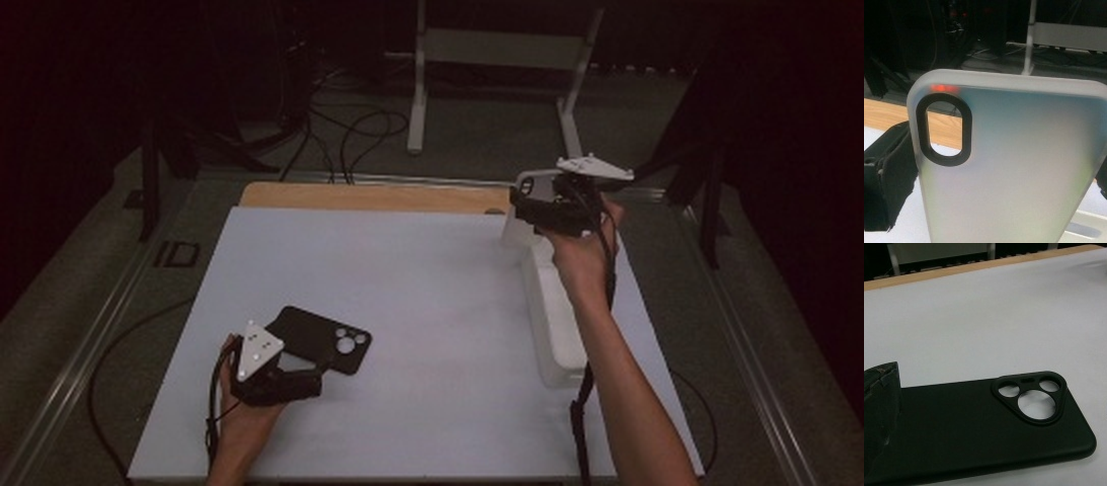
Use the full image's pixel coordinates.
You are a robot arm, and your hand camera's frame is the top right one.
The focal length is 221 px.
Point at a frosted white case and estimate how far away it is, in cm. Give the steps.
Location: (1010, 162)
Opposite edges: (915, 156), (1105, 156)
Size in the image = 1105 - 915 = 190 px
Real size: about 6.7 cm
Depth = focal length * real size / size in the image = 221 * 6.7 / 190 = 7.8 cm
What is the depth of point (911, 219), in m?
0.299
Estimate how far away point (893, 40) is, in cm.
135.4
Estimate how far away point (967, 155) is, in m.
0.078
